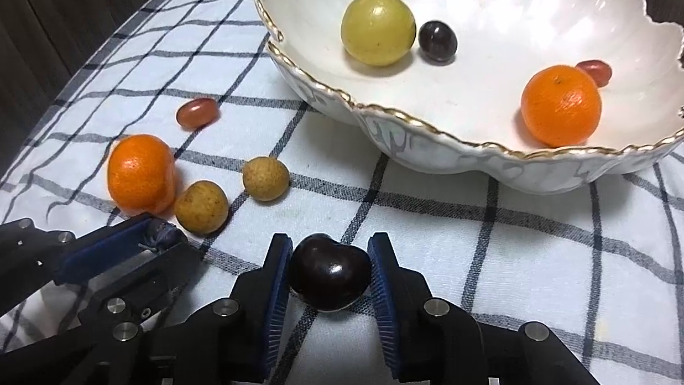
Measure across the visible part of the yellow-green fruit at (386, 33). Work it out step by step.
Actual size ≈ 4.5 cm
Opposite edges: (345, 12), (411, 46)
Size in pixels = √((411 - 345)² + (46 - 12)²) = 74 px
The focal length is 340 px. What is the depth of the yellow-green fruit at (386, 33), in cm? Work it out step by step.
Depth = focal length × actual size / size in pixels = 340 × 4.5 / 74 = 20.7 cm
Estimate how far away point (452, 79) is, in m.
0.204
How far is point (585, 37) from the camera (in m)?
0.202
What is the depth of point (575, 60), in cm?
20.1
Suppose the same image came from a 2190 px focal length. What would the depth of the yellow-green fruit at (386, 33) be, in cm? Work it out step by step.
Depth = focal length × actual size / size in pixels = 2190 × 4.5 / 74 = 133.2 cm
